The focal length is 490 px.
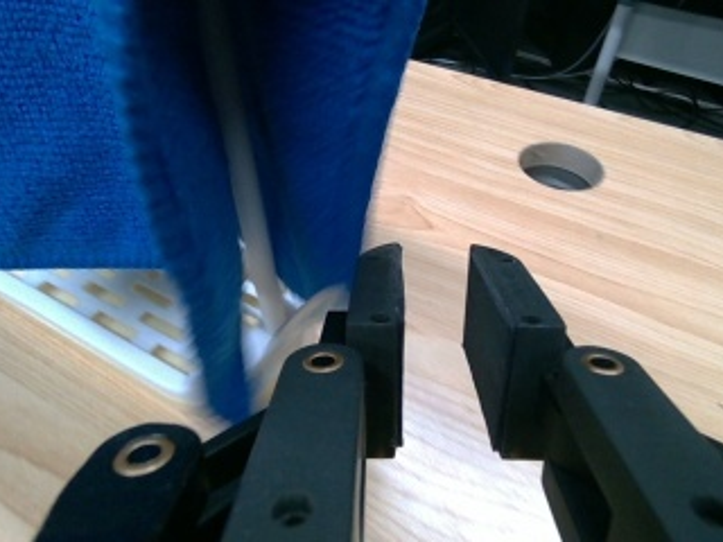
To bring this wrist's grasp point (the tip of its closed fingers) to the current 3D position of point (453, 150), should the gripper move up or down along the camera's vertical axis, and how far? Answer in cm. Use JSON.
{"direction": "up", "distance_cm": 7.9}

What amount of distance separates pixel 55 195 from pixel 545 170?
24.3cm

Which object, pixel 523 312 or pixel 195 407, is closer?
pixel 523 312

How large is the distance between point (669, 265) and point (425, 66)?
23.4 cm

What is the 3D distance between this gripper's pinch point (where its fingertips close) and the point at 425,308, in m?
0.099

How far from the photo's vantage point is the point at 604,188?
266 mm

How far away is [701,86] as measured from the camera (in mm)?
1548

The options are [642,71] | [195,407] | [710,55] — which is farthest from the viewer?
[642,71]

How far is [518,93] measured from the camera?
344mm

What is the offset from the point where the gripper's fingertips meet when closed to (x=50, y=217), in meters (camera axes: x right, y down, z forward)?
(-0.096, -0.020, 0.020)

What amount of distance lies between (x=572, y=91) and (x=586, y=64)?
106 mm

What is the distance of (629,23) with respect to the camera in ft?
4.086

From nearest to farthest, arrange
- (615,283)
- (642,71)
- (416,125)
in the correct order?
(615,283)
(416,125)
(642,71)

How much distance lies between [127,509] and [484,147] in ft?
0.922

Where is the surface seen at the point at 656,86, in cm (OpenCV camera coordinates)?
(102.1, -63.8, 162.4)

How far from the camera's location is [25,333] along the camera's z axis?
20.3cm

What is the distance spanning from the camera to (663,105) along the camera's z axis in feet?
5.291

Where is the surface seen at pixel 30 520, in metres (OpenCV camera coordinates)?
(-0.099, 0.075, 0.154)

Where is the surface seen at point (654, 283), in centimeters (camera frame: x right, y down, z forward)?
(13.5, 0.6, 21.7)

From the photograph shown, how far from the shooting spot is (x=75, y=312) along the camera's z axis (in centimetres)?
19.0

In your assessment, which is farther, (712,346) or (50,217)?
(712,346)

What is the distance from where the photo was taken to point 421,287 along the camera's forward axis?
21.7 cm

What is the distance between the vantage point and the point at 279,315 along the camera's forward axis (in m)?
0.161

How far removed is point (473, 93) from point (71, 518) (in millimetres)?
347

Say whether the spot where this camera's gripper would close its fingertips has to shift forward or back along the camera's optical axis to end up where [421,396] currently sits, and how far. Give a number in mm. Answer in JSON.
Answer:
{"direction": "forward", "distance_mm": 69}

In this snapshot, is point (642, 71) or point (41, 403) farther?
point (642, 71)

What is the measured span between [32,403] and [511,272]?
176 millimetres
